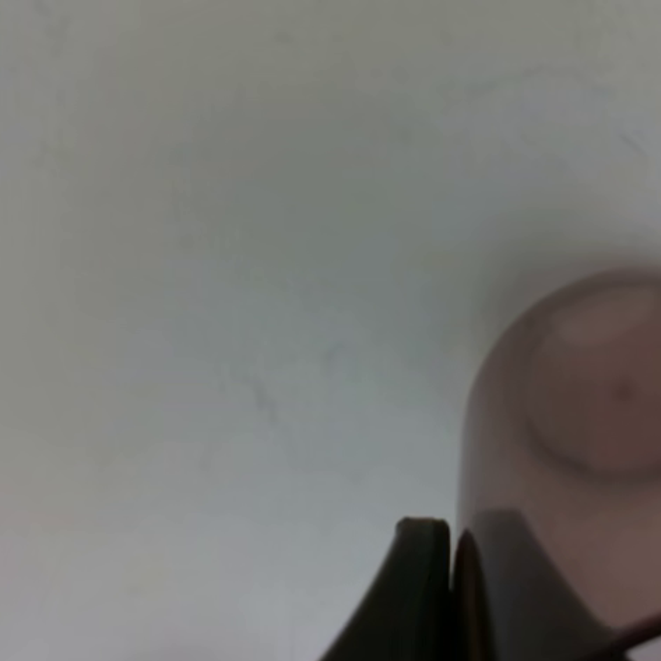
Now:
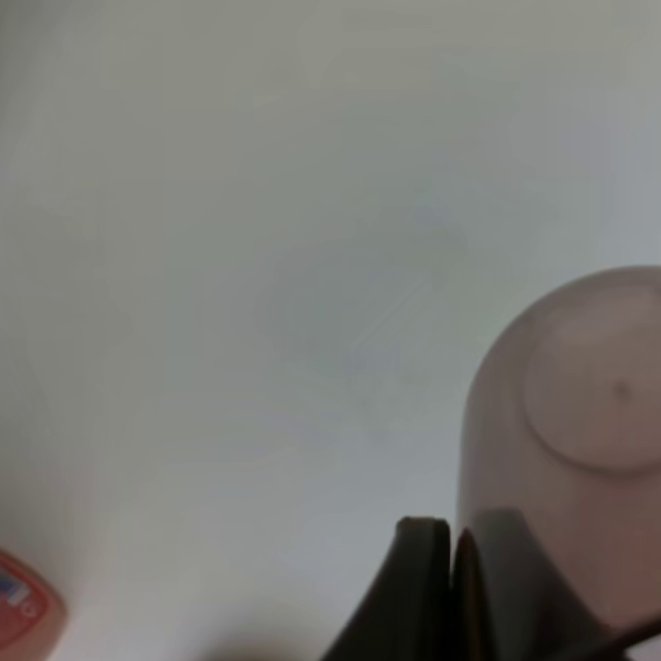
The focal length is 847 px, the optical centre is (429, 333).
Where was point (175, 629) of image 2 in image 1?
out of view
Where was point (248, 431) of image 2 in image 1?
[113, 447]
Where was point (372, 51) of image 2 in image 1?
out of view
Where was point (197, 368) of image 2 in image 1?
[21, 364]
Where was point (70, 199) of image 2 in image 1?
out of view
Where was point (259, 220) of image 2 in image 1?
[64, 137]
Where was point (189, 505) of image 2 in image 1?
[52, 540]
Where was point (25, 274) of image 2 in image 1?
out of view
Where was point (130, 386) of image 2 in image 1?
out of view
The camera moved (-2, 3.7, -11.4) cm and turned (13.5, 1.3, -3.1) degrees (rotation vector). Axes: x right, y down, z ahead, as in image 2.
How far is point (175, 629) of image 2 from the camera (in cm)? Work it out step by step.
Same point in image 1: out of view, so can't triangulate
Estimated depth: about 33.7 cm
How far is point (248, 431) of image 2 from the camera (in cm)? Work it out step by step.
Same point in image 1: (113, 447)
Lens distortion: small
Without the rotation = (113, 447) rotated by (-13.5, -1.3, 3.1) degrees = (59, 643)
Parallax in y = 643 - 431 = 212 px
Pixels from centre = 643 - 333 = 310 px
Depth = (focal length * move down - pixels from centre * move ahead) / parallax = (847 * 3.7 - 310 * (-11.4)) / 212 = (3133.9 - (-3534)) / 212 = 6667.9 / 212 = 31.5 cm
